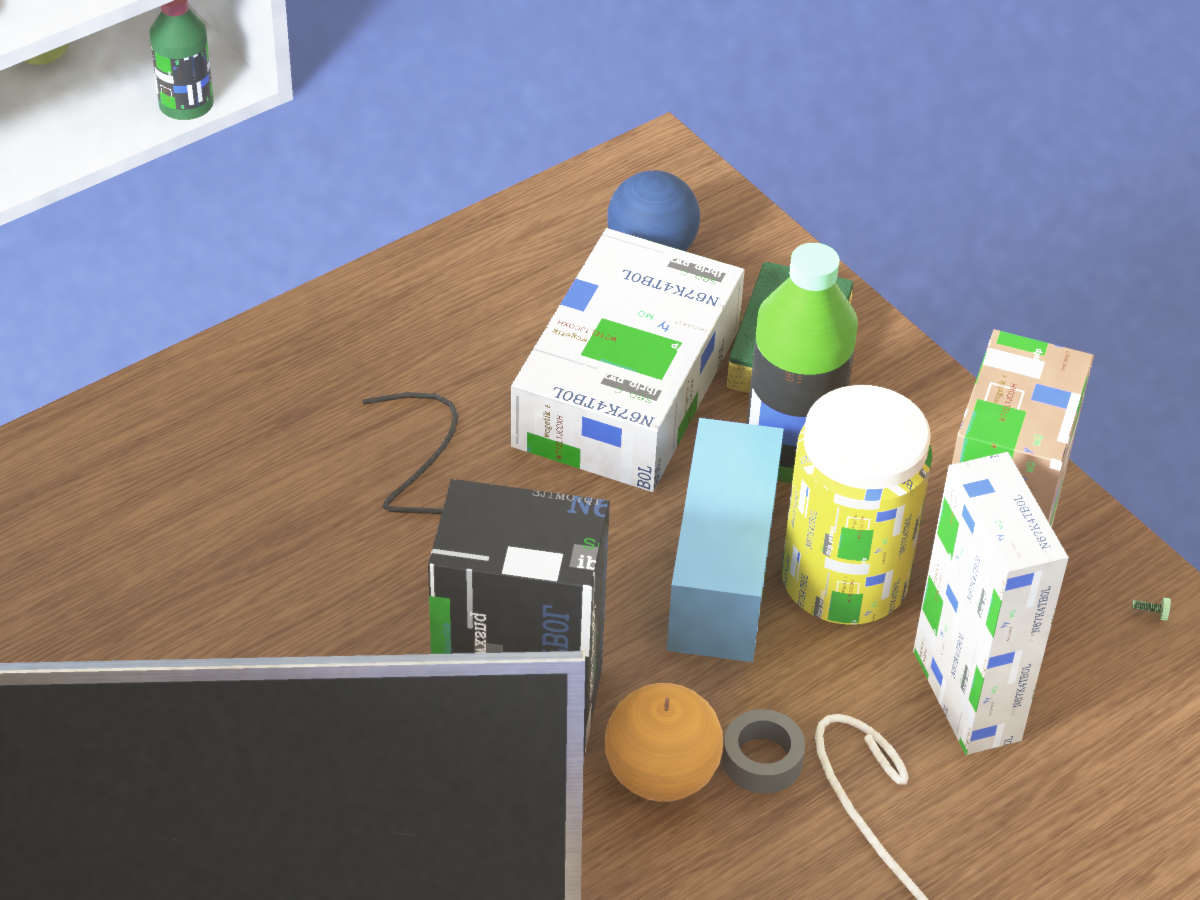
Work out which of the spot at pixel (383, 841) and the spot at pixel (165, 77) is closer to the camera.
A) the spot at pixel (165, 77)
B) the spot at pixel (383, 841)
B) the spot at pixel (383, 841)

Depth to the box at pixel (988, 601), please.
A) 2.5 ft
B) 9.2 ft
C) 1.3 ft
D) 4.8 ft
D) 4.8 ft

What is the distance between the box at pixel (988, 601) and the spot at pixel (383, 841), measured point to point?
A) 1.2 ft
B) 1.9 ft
A) 1.2 ft

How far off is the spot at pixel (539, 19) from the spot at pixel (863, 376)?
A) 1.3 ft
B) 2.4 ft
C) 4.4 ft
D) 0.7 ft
C) 4.4 ft

